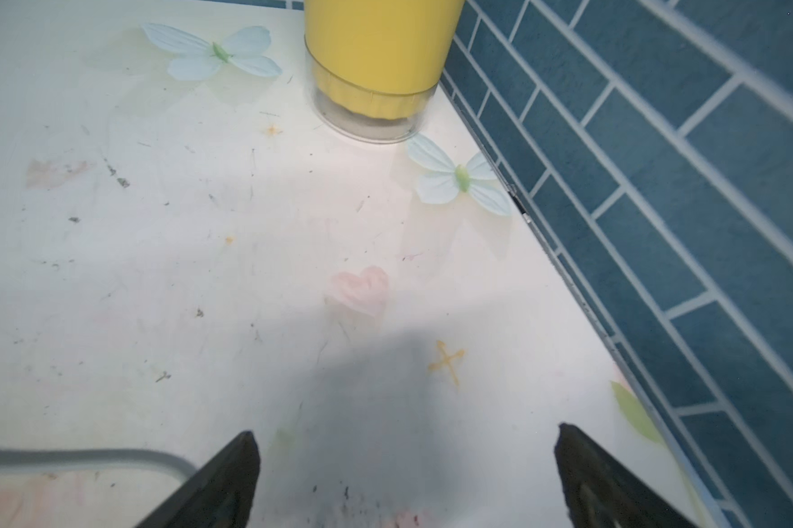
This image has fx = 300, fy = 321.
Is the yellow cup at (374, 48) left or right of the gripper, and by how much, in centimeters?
Looks like 1.9 cm left.
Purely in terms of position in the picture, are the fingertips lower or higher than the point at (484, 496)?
In the picture, the fingertips appear higher than the point at (484, 496).
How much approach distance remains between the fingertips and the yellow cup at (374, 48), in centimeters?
17.9 cm ahead.
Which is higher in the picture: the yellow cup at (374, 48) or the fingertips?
In the picture, the yellow cup at (374, 48) appears higher than the fingertips.
